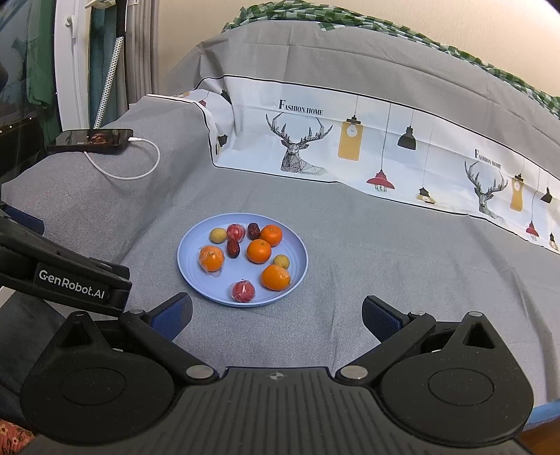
Camera-wise, the spot at (x=60, y=201) or the spot at (x=273, y=199), which is closer?
Answer: the spot at (x=60, y=201)
In this image, is the spot at (x=256, y=331) over 15 centimetres away from the camera? Answer yes or no.
Answer: yes
The spot at (x=194, y=406) is how far from the camera? Round it. Don't use digits.
Answer: four centimetres
how far away is the spot at (x=129, y=86) from the camera in this shot
Round it. Don't use digits.
Answer: seventy-four centimetres
